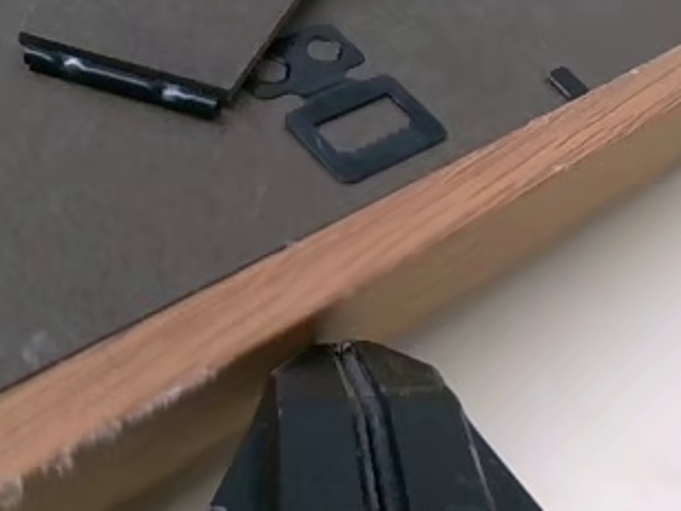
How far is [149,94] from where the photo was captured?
119 millimetres

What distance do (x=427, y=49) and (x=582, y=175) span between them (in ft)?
0.10

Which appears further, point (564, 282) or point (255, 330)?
point (564, 282)

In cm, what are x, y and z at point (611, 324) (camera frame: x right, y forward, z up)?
(4.4, 14.9, -1.1)

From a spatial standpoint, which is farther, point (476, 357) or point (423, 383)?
point (476, 357)

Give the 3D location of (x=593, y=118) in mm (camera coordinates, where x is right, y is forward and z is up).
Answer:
(36, 130, 20)

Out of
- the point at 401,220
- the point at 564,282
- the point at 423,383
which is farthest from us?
the point at 564,282

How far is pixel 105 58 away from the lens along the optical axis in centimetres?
12.0

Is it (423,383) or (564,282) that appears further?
(564,282)

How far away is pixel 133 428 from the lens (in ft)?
0.28

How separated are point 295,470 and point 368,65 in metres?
0.08

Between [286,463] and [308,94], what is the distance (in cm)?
7.2

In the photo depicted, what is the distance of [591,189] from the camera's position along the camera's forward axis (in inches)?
5.33

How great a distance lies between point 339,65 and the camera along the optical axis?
5.25 inches

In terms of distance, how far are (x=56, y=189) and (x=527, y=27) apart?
0.08 meters

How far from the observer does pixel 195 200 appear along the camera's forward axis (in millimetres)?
108

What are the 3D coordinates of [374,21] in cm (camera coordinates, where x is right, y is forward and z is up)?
(0.5, 14.2, 3.7)

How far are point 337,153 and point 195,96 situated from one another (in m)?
0.02

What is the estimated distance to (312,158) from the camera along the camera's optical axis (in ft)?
0.39

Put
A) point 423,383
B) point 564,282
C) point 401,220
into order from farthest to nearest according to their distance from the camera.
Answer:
point 564,282 → point 401,220 → point 423,383

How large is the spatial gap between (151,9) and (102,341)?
0.06 metres

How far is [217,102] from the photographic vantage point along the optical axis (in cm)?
11.9

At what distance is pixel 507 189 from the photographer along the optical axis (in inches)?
4.58
